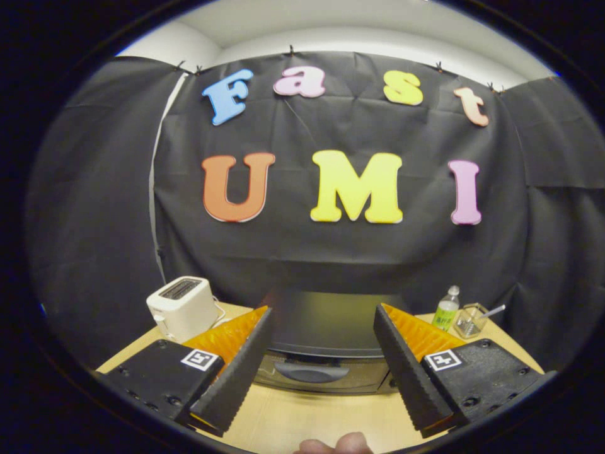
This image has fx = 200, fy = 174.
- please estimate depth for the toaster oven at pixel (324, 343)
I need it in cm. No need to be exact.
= 28
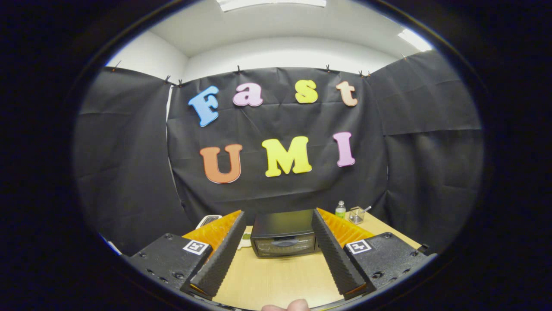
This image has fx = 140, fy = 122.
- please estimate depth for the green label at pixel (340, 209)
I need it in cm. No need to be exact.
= 69
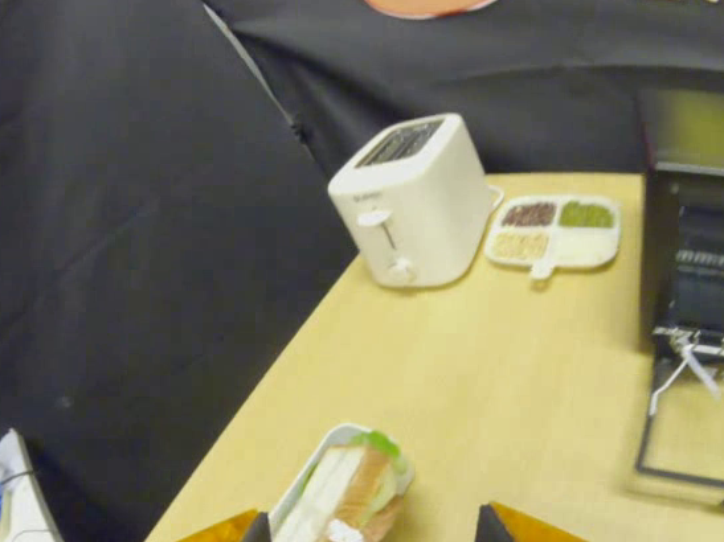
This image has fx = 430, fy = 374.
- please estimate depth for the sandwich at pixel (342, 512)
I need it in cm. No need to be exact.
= 19
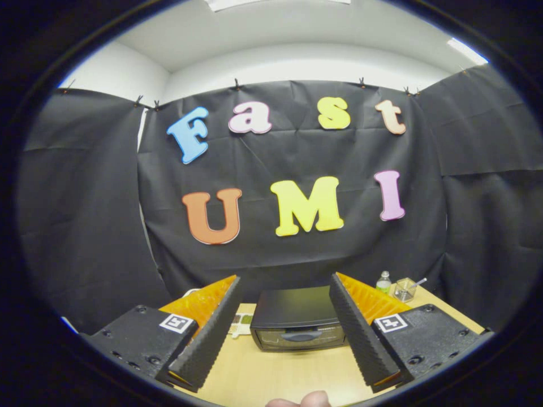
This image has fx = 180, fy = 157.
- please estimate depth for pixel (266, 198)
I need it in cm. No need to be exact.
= 88
